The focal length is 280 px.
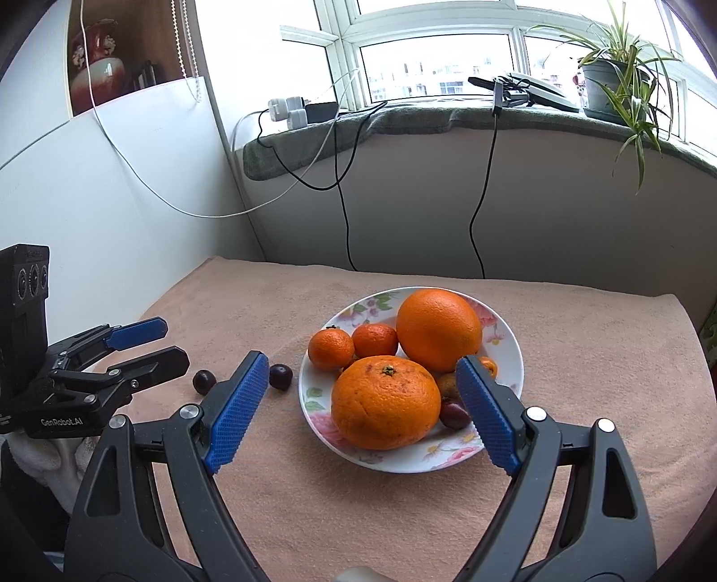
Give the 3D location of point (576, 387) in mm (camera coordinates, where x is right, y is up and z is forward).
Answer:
(187, -91, 171)

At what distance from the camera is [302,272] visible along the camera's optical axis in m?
0.398

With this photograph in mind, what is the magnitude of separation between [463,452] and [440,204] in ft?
1.184

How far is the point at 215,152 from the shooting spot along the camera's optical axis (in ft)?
1.609

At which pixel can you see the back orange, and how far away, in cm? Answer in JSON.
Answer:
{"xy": [439, 329], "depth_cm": 19.1}

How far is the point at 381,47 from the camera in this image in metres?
0.860

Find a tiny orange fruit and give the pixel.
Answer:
[490, 366]

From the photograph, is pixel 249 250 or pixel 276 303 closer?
pixel 276 303

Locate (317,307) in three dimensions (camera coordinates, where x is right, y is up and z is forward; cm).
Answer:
(-5.2, -3.0, 33.1)

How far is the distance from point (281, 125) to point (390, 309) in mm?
503

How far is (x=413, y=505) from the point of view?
138 mm

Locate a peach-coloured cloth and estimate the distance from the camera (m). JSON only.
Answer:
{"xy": [583, 403], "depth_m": 0.158}

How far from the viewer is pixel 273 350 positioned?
0.287 metres

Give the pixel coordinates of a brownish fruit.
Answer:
[448, 386]

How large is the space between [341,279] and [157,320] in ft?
0.778

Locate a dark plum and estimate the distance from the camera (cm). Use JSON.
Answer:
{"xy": [454, 414], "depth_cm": 16.3}

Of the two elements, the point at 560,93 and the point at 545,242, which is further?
the point at 560,93

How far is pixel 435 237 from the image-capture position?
447 millimetres

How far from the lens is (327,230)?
532 mm

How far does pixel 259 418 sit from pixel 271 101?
531 millimetres

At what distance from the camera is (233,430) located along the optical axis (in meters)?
0.075
